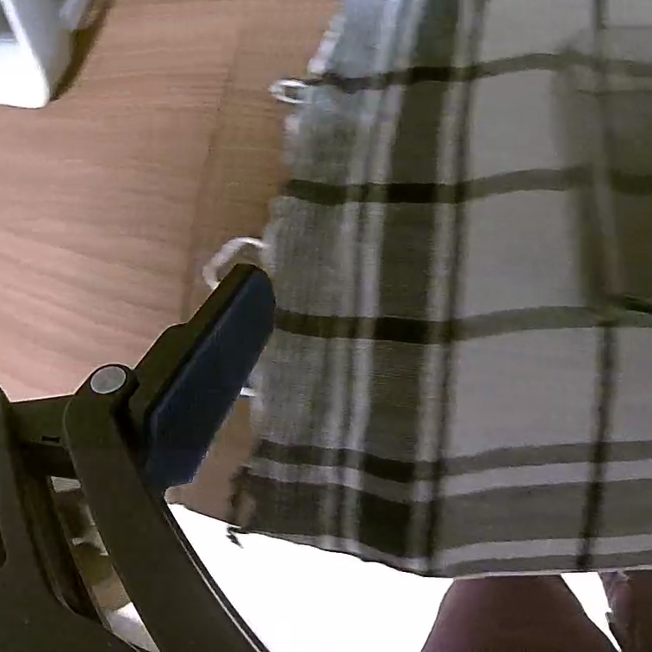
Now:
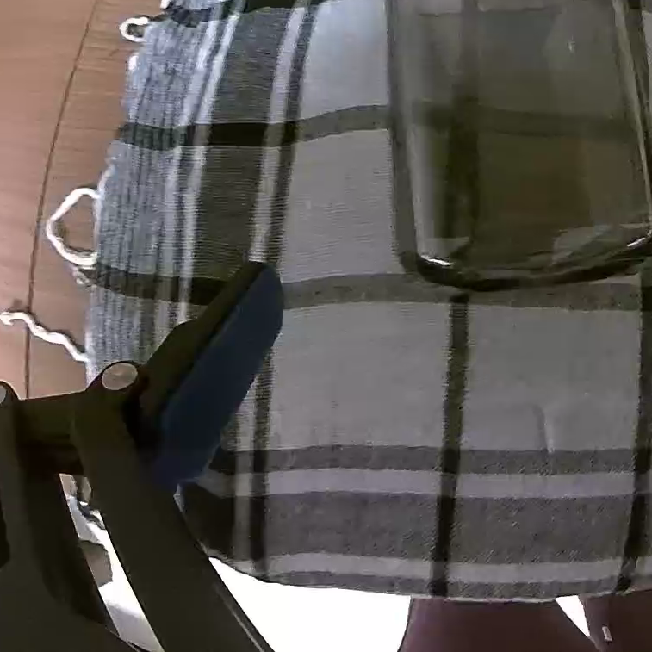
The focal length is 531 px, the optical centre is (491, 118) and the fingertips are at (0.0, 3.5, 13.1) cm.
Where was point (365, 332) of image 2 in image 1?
[532, 354]
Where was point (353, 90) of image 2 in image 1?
[514, 156]
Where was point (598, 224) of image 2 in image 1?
out of view
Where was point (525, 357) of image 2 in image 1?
out of view
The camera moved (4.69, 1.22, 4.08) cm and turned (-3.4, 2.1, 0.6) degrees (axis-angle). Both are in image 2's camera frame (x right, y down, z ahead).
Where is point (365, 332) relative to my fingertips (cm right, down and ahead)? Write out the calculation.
Same point in image 1: (532, 354)
Lens distortion: too large to triangulate
Estimated depth ≈ 14.5 cm
Right of the camera ≈ -3.7 cm
Down from the camera ≈ 6.4 cm
From the fingertips = (right, down, depth) - fingertips = (-3.7, 6.4, 14.5) - (0.0, 3.5, 13.1) = (-3.7, 2.9, 1.4) cm
Between the fingers? no
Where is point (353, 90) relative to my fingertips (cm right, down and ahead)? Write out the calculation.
Same point in image 1: (514, 156)
Lens distortion: small
With the camera's turn undone = (514, 156) rotated by (3.4, -2.1, -0.6) degrees = (495, 124)
Parallax in x = 495 - 353 = 142 px
Pixels from centre = 495 - 491 = 4 px
Depth = (focal length · move right - pixels from centre · move ahead) / parallax = (531 · 4.69 - 4 · 4.08) / 142 = (2490.39 - 16.32) / 142 = 2474.07 / 142 = 17.4 cm
Right of the camera = (x - centre x) · depth / focal length = (353 - 491) · 17.4 / 531 = -4.5 cm
Down from the camera = (y - centre y) · depth / focal length = (90 - 118) · 17.4 / 531 = -0.9 cm
From the fingertips = (right, down, depth) - fingertips = (-4.5, -0.9, 17.4) - (0.0, 3.5, 13.1) = (-4.5, -4.4, 4.3) cm
Between the fingers? no
